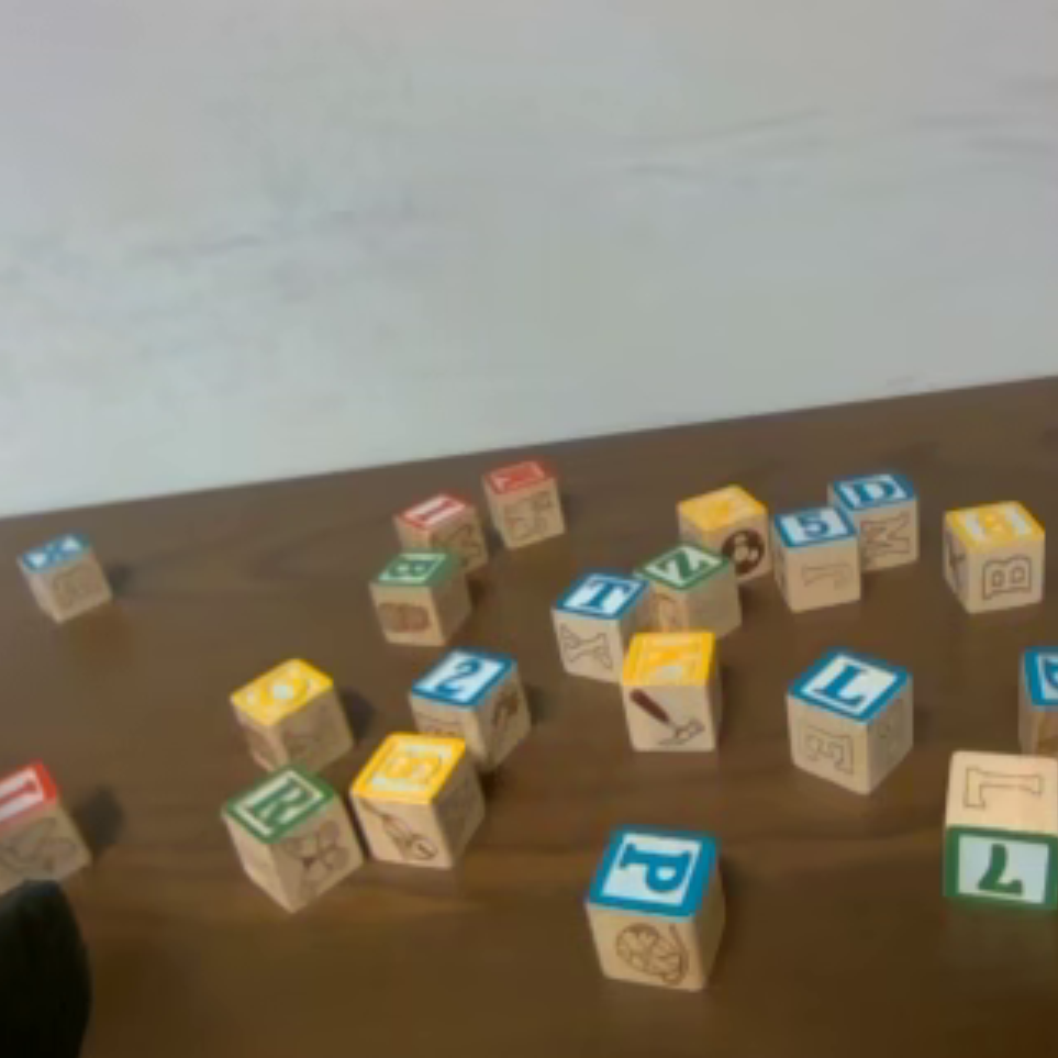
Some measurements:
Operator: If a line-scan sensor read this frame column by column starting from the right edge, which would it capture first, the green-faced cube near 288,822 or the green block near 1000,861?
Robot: The green block.
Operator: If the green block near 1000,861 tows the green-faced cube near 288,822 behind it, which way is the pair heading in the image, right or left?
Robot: Right.
